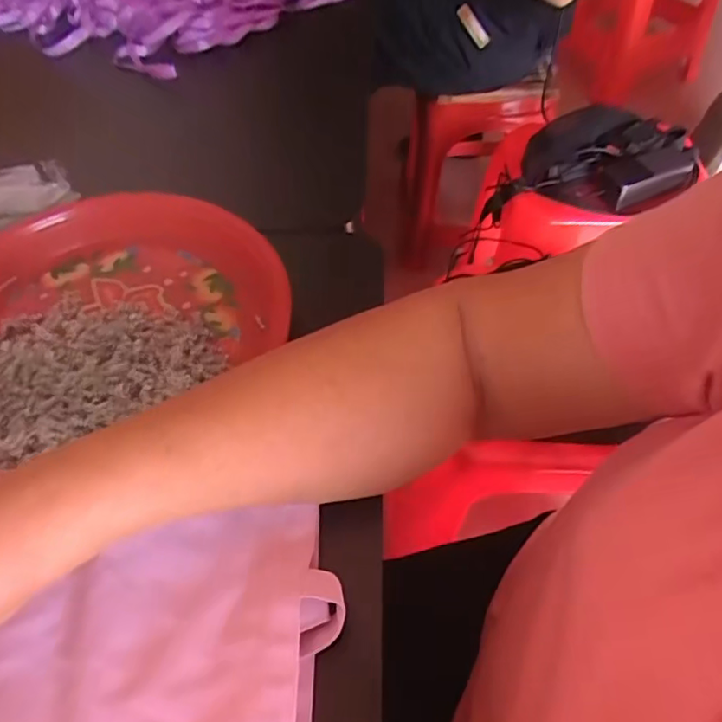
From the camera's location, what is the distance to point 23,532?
21.0 cm

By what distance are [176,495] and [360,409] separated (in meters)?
0.091

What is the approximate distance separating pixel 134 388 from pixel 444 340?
0.187 metres

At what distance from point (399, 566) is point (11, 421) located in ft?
1.126

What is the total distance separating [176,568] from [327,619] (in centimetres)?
8.1

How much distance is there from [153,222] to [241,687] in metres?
0.325

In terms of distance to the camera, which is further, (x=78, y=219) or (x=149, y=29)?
(x=149, y=29)

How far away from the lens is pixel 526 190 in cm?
90.2

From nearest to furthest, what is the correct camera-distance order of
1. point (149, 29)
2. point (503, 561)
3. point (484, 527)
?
point (503, 561) → point (149, 29) → point (484, 527)

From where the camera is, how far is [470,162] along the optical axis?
1.587 m

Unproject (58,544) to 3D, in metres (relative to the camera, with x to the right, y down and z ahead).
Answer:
(-0.113, 0.069, 0.216)

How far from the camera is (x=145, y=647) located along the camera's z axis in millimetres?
264

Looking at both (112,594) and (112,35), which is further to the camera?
(112,35)

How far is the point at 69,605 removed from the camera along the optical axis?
0.286 metres

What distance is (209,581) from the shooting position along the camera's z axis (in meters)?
0.285

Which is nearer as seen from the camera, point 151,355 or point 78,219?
point 151,355

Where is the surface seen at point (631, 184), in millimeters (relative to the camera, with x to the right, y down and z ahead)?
(392, -256, 840)

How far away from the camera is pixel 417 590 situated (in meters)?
0.527

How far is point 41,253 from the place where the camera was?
0.428 meters

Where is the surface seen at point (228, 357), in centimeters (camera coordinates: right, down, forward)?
(-8.5, -0.3, 37.2)

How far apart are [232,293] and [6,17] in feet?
1.686

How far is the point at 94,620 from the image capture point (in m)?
0.276

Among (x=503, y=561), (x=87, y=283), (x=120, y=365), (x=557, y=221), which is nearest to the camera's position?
(x=120, y=365)
